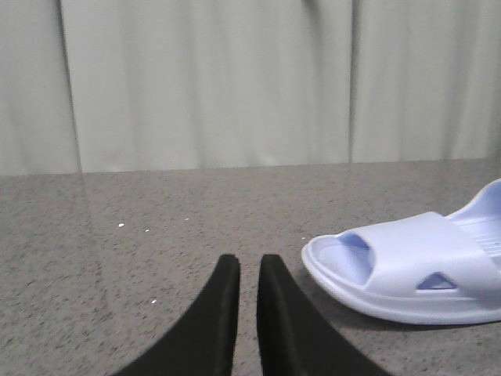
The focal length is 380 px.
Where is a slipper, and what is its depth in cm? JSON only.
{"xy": [427, 268], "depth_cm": 26.9}
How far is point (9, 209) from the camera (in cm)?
47.1
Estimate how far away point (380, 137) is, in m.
0.660
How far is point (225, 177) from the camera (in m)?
0.589
